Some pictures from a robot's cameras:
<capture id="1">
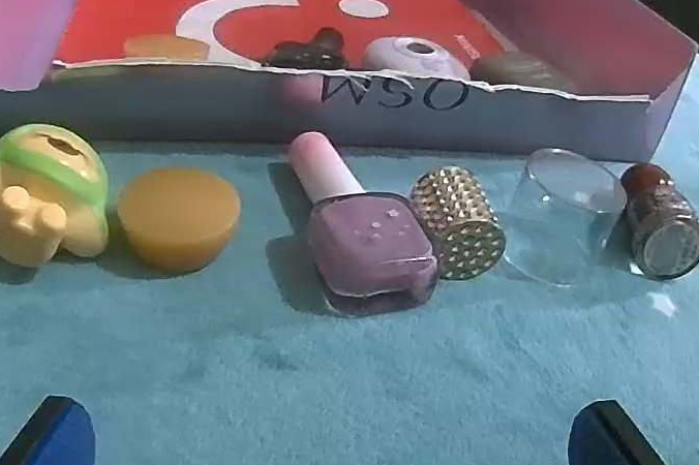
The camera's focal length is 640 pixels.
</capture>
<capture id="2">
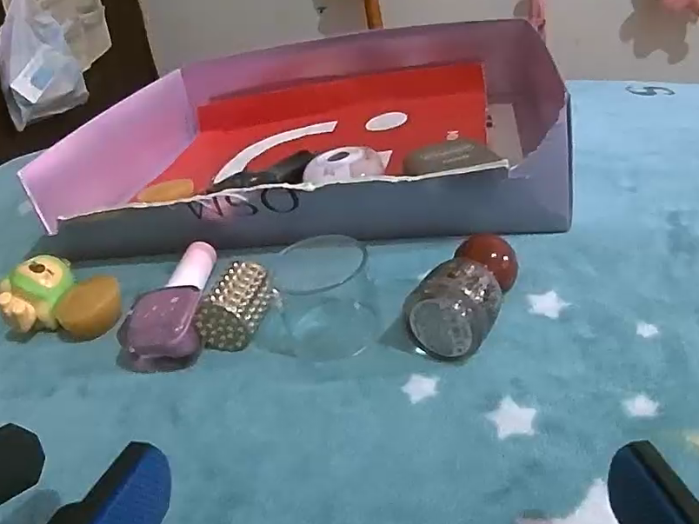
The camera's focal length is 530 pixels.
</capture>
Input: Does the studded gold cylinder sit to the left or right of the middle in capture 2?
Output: left
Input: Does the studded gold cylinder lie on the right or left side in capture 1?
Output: right
